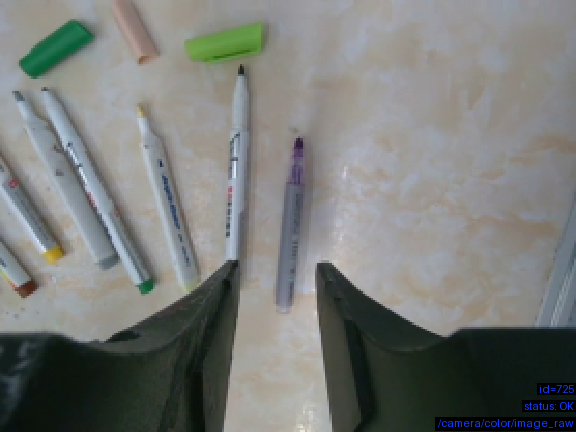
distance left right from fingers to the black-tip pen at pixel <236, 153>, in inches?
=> Probably 1.0 inches left.
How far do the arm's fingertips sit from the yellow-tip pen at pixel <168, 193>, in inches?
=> roughly 3.6 inches
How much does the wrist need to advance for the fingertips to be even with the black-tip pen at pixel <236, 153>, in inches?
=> 2.9 inches from the fingertips.
